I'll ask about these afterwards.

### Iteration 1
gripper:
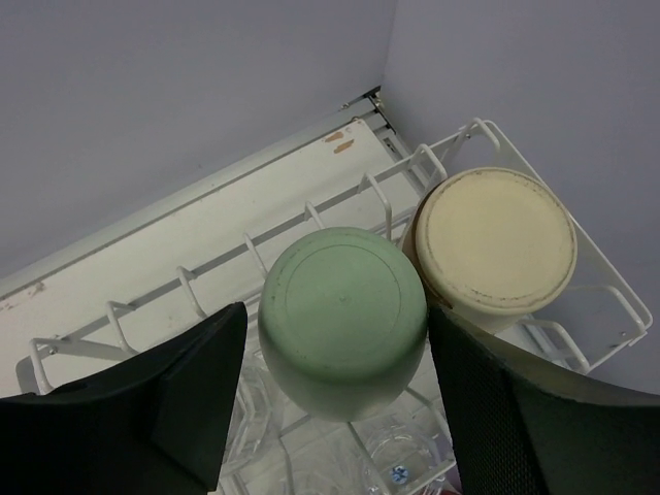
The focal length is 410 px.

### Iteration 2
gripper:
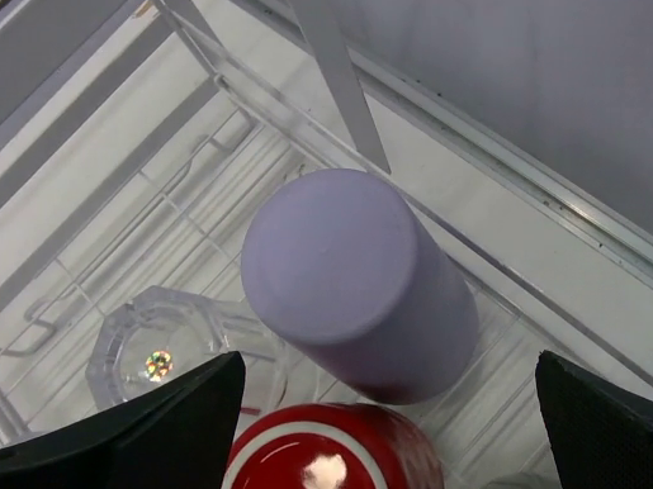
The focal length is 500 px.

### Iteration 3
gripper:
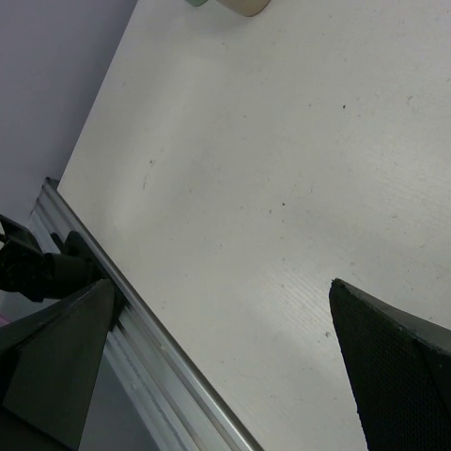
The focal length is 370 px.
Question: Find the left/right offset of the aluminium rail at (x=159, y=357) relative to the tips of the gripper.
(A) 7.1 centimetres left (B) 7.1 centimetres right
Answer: A

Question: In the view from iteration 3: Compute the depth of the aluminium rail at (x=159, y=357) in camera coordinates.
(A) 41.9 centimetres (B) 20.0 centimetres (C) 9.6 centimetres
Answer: A

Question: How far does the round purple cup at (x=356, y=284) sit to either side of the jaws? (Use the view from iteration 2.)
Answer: 0.9 centimetres left

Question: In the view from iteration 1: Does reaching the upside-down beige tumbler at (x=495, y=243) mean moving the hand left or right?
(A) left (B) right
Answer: B

